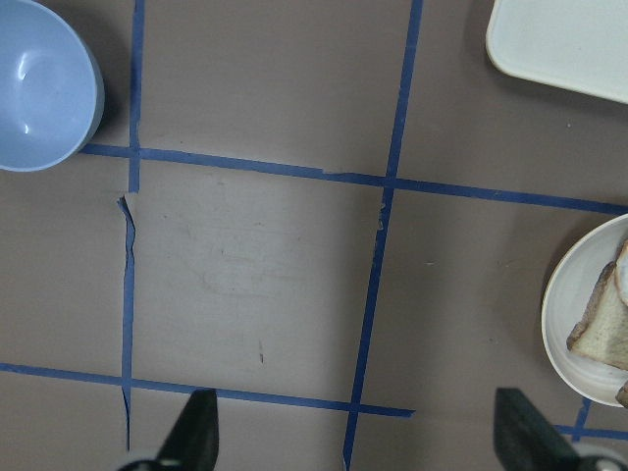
For the fingertips to be even with the plate at pixel [596, 380], the arm must advance 11.3 in.
Measured left/right from the fingertips, the plate at pixel [596, 380] sits 10.5 in to the right.
